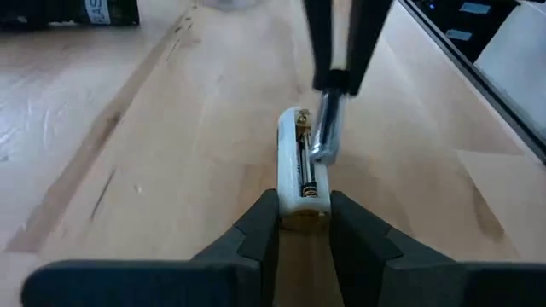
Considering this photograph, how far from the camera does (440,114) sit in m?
0.175

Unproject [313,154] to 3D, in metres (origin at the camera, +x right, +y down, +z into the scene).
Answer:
(0.014, 0.000, 0.105)

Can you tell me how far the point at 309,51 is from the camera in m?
0.208

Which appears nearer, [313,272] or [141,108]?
[313,272]

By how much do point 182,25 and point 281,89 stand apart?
0.332ft

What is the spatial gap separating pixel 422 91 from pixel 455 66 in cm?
6.4

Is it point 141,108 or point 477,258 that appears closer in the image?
point 477,258

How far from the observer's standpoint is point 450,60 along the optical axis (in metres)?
0.229

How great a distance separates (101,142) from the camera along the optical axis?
0.404 feet

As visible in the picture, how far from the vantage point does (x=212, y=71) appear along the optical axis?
0.173 metres

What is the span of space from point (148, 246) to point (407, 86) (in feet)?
0.610

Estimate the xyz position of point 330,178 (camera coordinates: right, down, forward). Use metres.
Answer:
(0.026, 0.011, 0.128)

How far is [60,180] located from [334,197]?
4.16 inches

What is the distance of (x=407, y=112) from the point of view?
171 millimetres

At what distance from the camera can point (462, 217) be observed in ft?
0.404

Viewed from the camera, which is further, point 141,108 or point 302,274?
point 141,108

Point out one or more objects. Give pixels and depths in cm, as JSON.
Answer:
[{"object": "white plastic battery holder", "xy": [298, 174], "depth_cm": 10.2}]

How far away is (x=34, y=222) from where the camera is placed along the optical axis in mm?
95
